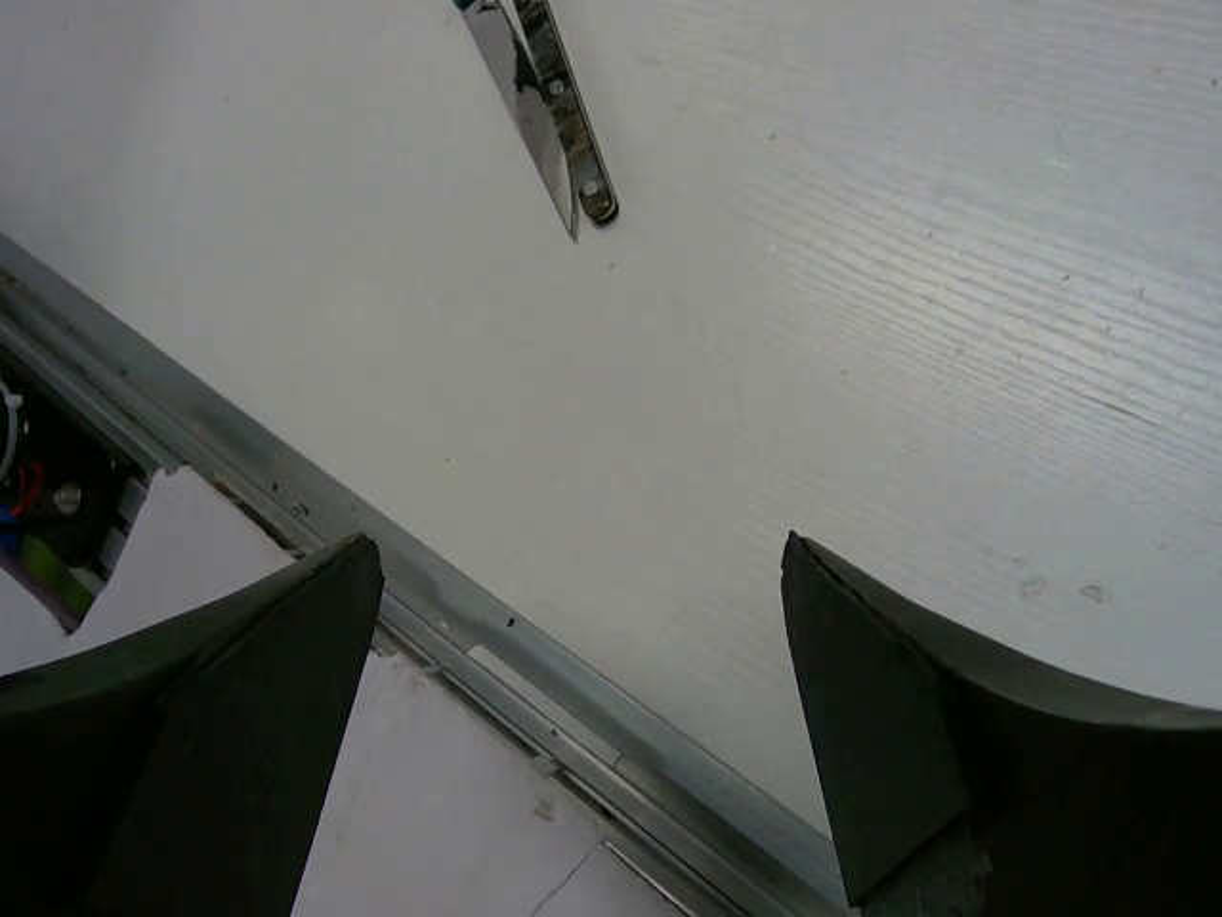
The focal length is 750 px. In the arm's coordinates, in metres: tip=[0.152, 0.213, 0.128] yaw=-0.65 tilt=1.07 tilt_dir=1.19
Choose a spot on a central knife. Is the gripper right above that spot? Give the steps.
Central knife: at (516, 33)
Going straight down, the gripper lands at: (743, 555)
Offset right in the picture ≈ -0.089 m
Offset up in the picture ≈ 0.213 m
Picture right, in the arm's axes = (cos(yaw), sin(yaw)) = (cos(-0.65), sin(-0.65)) = (0.796, -0.605)
Picture up, in the arm's axes = (-sin(yaw), cos(yaw)) = (0.605, 0.796)
Move = offset right × picture right + offset up × picture up = -0.089 × (0.796, -0.605) + 0.213 × (0.605, 0.796) = (0.058, 0.223) m
New position = tip + move = (0.152, 0.213) + (0.058, 0.223) = (0.210, 0.436) m
Length of the move = √(0.058² + 0.223²) = 0.230 m
Lined up (within 0.02 m)? 0.230 ≥ 0.02, so no
